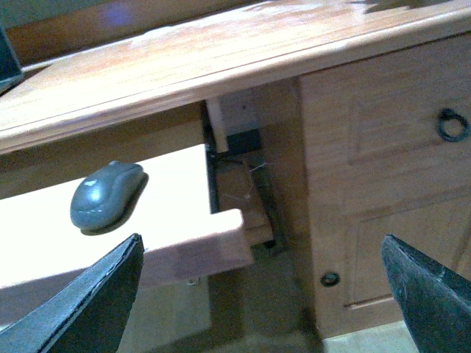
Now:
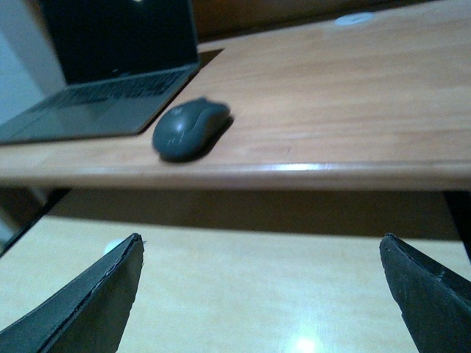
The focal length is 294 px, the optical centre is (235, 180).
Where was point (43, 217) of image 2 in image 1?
out of view
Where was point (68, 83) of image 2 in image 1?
out of view
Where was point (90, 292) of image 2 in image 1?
on the gripper
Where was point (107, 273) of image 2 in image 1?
on the gripper
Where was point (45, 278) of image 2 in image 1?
out of view
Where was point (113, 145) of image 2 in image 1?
out of view
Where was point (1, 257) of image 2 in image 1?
out of view
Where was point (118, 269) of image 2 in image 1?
on the gripper
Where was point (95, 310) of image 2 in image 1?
on the gripper
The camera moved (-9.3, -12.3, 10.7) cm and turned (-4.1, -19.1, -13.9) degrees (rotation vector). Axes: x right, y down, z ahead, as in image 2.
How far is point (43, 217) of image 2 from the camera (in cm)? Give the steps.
Match in image 1: out of view, so can't triangulate
Estimated depth ≈ 41.5 cm
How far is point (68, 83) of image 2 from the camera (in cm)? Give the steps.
Match in image 1: out of view, so can't triangulate
Estimated depth ≈ 60.9 cm
